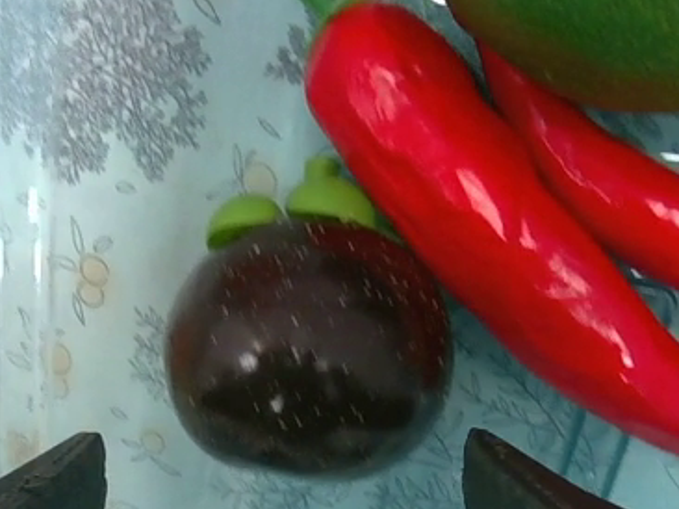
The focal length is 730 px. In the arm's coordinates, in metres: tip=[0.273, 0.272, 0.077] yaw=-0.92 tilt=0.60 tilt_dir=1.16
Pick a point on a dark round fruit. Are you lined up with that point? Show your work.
Dark round fruit: at (312, 348)
Going straight down, the gripper lands at: (287, 445)
Offset right in the picture: about 0.006 m
Offset up in the picture: about 0.022 m
Picture right, in the arm's axes = (cos(yaw), sin(yaw)) = (cos(-0.92), sin(-0.92)) = (0.606, -0.796)
Picture up, in the arm's axes = (-sin(yaw), cos(yaw)) = (0.796, 0.606)
Move = offset right * picture right + offset up * picture up = 0.006 * (0.606, -0.796) + 0.022 * (0.796, 0.606) = (0.021, 0.009) m
New position = tip + move = (0.273, 0.272) + (0.021, 0.009) = (0.294, 0.281) m
Distance to move = sqrt(0.021^2 + 0.009^2) = 0.023 m
Lined up (within 0.02 m)? 0.023 >= 0.02, so no
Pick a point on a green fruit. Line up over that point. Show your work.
Green fruit: at (642, 6)
Going straight down, the gripper lands at: (287, 445)
Offset right in the picture: about 0.056 m
Offset up in the picture: about 0.082 m
Picture right, in the arm's axes = (cos(yaw), sin(yaw)) = (cos(-0.92), sin(-0.92)) = (0.606, -0.796)
Picture up, in the arm's axes = (-sin(yaw), cos(yaw)) = (0.796, 0.606)
Move = offset right * picture right + offset up * picture up = 0.056 * (0.606, -0.796) + 0.082 * (0.796, 0.606) = (0.099, 0.005) m
New position = tip + move = (0.273, 0.272) + (0.099, 0.005) = (0.372, 0.277) m
Distance to move = sqrt(0.099^2 + 0.005^2) = 0.099 m
Lined up already (within 0.02 m)? 0.099 >= 0.02, so no
